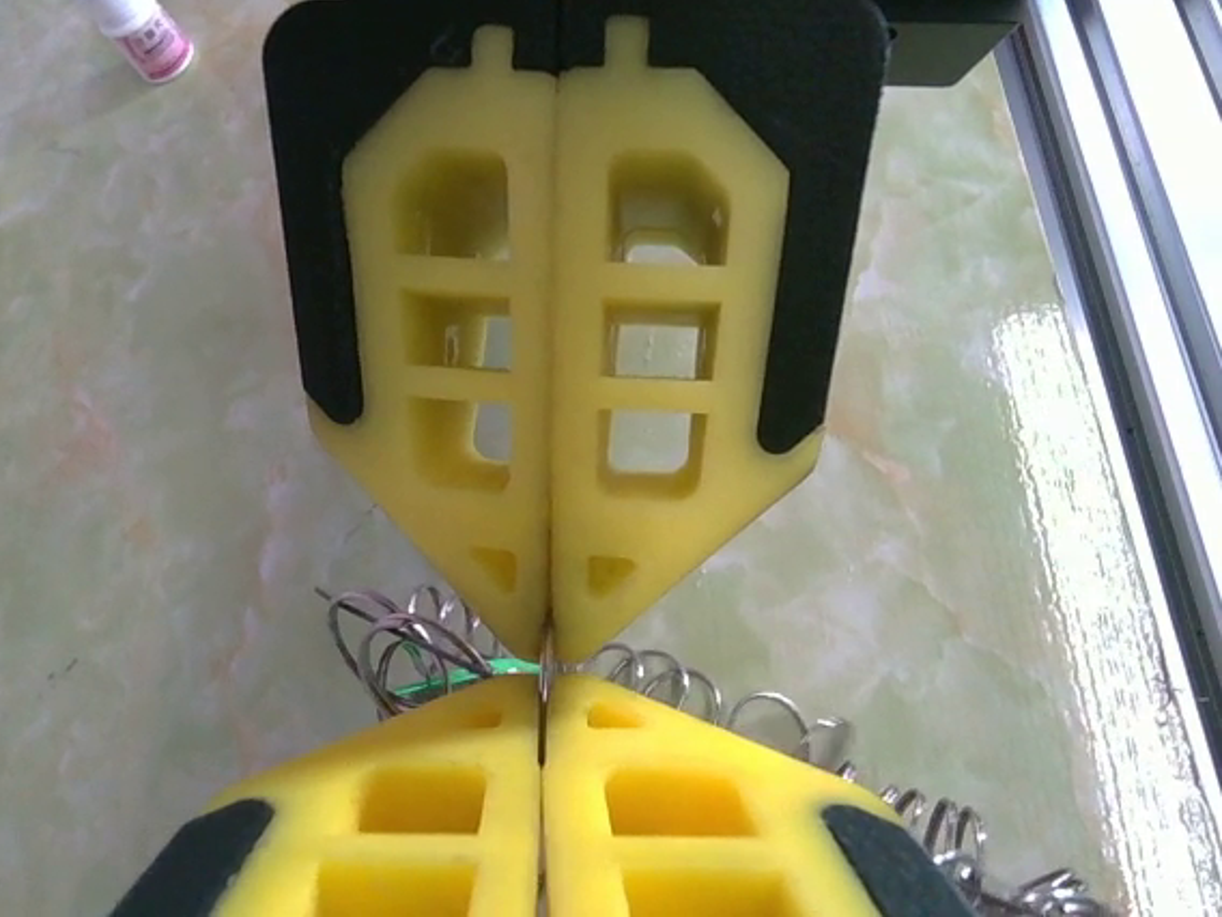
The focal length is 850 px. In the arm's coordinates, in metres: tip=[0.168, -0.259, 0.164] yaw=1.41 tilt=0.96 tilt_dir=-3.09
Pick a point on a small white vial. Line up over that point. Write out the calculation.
Small white vial: at (125, 11)
Where the gripper would land: (543, 664)
Gap right in the image ≈ -0.229 m
Gap up in the image ≈ 0.292 m
Image right, in the arm's axes = (cos(yaw), sin(yaw)) = (cos(1.41), sin(1.41)) = (0.160, 0.987)
Image up, in the arm's axes = (-sin(yaw), cos(yaw)) = (-0.987, 0.160)
Move = gap right · image right + gap up · image up = -0.229 · (0.160, 0.987) + 0.292 · (-0.987, 0.160) = (-0.325, -0.179) m
Goal = tip + move = (0.168, -0.259) + (-0.325, -0.179) = (-0.157, -0.438) m
Distance to move = √((-0.325)² + (-0.179)²) = 0.371 m
Lined up before the move (within 0.02 m)? 0.371 ≥ 0.02, so no
